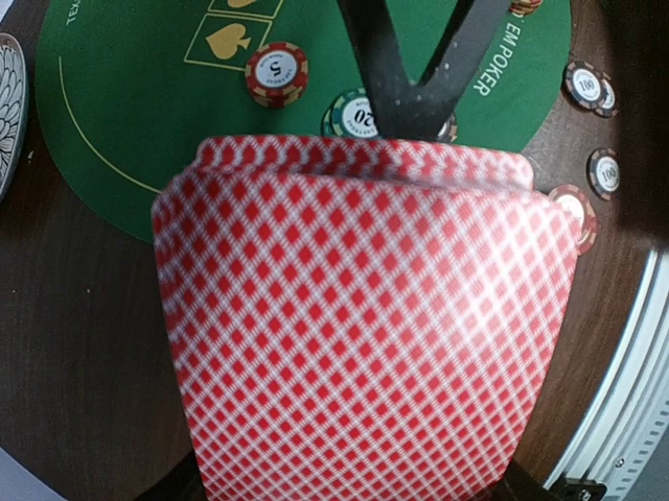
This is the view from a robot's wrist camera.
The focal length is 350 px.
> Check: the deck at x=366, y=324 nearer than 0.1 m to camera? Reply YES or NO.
YES
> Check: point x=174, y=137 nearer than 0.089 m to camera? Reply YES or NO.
NO
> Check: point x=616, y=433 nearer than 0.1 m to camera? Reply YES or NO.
NO
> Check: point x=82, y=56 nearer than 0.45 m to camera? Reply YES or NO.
YES
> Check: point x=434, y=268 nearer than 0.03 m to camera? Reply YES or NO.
NO
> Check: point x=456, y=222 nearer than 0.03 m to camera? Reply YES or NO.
NO
